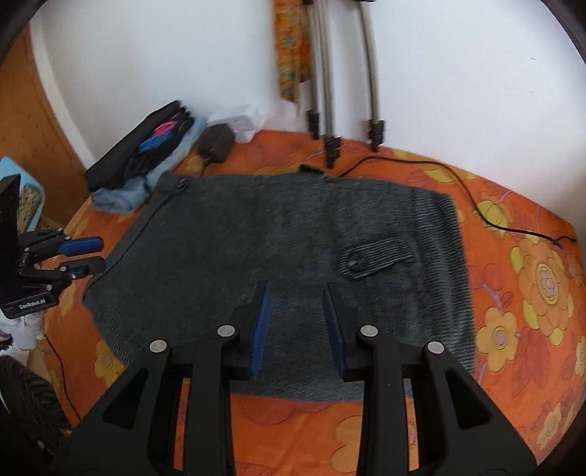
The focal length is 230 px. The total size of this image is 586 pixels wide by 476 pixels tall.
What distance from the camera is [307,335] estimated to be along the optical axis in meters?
0.17

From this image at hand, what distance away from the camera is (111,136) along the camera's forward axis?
69.0cm

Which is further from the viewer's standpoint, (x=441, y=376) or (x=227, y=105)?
(x=227, y=105)

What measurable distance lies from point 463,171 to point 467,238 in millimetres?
146

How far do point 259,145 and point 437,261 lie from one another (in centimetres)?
34.7

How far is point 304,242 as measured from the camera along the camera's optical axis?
22.5 centimetres

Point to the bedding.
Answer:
(531, 293)

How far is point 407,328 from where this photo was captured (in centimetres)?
15.3

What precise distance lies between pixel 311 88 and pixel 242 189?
0.615 feet

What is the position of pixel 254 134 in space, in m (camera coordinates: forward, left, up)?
(0.425, 0.081, 0.200)

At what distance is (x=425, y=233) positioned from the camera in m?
0.20

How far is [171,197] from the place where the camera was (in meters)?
0.28

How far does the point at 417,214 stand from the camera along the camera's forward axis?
20.7 centimetres

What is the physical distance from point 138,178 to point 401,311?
44.3cm

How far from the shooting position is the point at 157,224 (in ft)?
0.88

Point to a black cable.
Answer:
[476,209]

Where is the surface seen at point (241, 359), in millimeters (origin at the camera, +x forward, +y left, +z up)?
(70, 19, -45)

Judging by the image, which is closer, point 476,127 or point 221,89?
point 476,127
